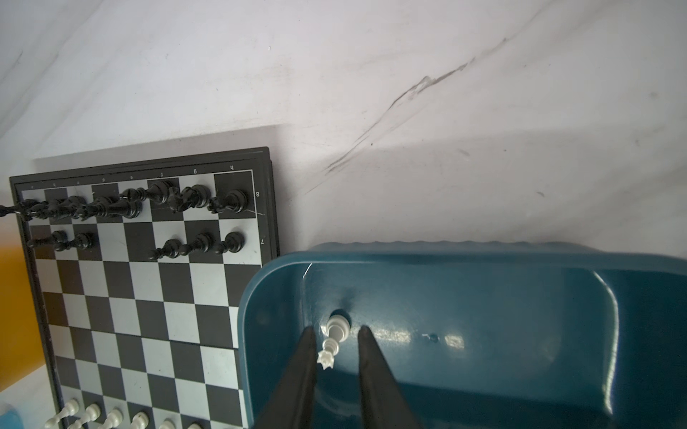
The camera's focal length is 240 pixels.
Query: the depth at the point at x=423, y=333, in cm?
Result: Somewhere near 18.4cm.
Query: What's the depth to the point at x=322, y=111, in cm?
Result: The camera is 18.7cm from the point at x=322, y=111.
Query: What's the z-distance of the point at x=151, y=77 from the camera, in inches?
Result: Looks like 8.9in.
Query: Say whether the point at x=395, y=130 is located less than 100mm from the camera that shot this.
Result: No
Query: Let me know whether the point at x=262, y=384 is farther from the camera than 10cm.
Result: Yes
